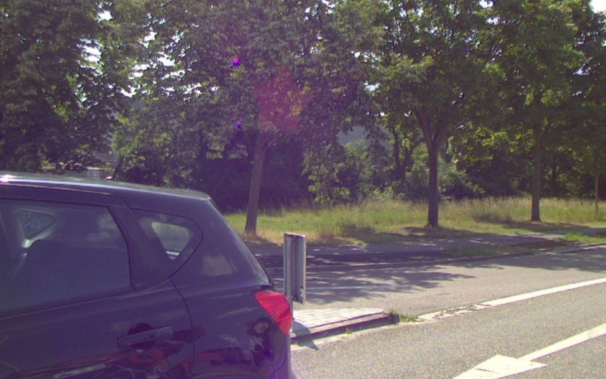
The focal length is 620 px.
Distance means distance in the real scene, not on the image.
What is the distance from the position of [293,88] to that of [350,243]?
5.53 metres

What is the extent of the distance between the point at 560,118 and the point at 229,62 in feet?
69.2

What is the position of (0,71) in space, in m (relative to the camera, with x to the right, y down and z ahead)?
(-9.98, -3.75, 19.47)

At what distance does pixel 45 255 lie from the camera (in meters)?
3.00

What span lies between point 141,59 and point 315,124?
6.23m

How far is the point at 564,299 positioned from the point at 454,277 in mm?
2940

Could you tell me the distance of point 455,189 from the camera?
5349 cm

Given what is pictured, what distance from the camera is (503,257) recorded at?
56.8 ft

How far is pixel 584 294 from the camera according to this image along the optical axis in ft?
34.6

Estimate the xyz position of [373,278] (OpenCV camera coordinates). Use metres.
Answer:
(1.34, 1.66, 12.14)

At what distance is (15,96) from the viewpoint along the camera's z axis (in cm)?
1798

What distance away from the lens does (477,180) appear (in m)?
53.8

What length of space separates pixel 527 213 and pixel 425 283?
29.9 m

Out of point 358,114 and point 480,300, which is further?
point 358,114

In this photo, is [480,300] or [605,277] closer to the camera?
[480,300]

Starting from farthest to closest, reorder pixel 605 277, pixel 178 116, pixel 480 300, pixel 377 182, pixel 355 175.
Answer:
pixel 377 182 > pixel 355 175 > pixel 178 116 > pixel 605 277 > pixel 480 300

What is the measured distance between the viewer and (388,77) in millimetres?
19588

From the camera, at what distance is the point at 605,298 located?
33.5 feet

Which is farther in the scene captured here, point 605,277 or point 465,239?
point 465,239

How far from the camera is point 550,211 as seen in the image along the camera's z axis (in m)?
38.8

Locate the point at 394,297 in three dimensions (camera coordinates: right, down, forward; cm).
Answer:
(138, 158, 966)

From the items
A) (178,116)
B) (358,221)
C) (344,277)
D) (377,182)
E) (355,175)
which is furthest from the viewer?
(377,182)

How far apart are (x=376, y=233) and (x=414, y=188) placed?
2941cm
